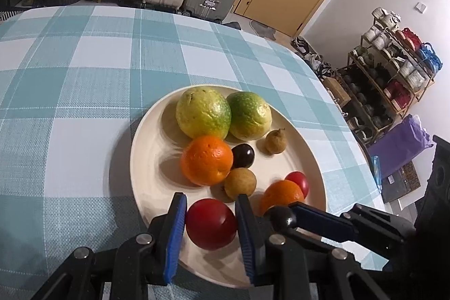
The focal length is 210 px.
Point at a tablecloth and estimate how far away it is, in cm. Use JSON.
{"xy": [46, 109], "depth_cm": 14.5}
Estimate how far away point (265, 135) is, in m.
0.23
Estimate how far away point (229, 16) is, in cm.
157.0
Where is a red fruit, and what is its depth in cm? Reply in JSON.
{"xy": [211, 228], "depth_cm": 10.2}
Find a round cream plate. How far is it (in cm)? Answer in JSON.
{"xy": [148, 150], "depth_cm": 15.7}
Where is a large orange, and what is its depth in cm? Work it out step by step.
Pixel: (206, 160)
Edges: (189, 180), (225, 142)
Size in the image = sqrt((225 - 189)**2 + (180 - 142)**2) = 52 px
Actual size ~ 3.8 cm
Depth = focal length * actual size / size in the image = 210 * 3.8 / 52 = 15.3 cm
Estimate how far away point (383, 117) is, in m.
1.14
